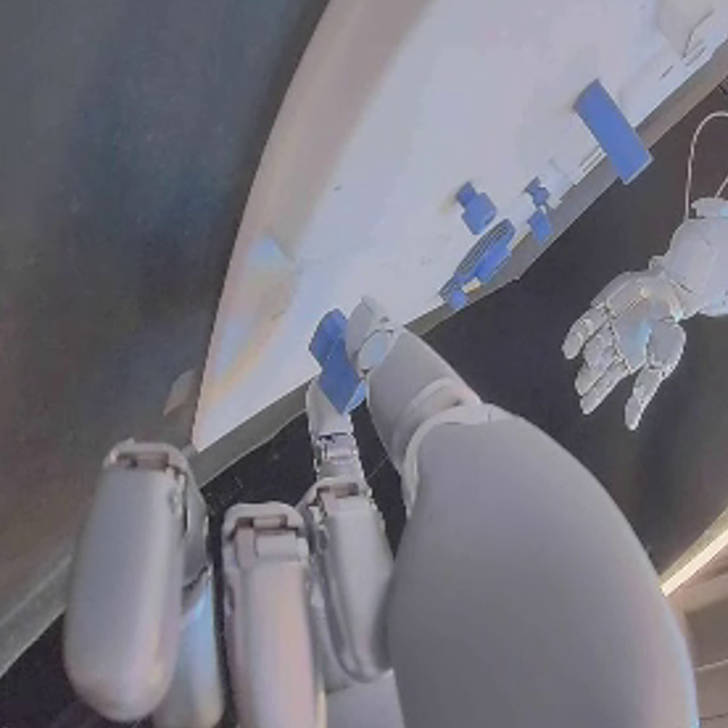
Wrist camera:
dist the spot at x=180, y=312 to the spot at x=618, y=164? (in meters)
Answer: 0.169 m
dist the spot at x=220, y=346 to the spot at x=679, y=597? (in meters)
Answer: 3.157 m
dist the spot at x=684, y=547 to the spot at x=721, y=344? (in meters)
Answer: 0.638 m
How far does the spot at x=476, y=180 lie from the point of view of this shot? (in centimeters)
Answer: 14.2 cm
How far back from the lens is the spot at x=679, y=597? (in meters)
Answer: 1.707 m
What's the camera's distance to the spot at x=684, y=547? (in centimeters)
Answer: 89.4 cm
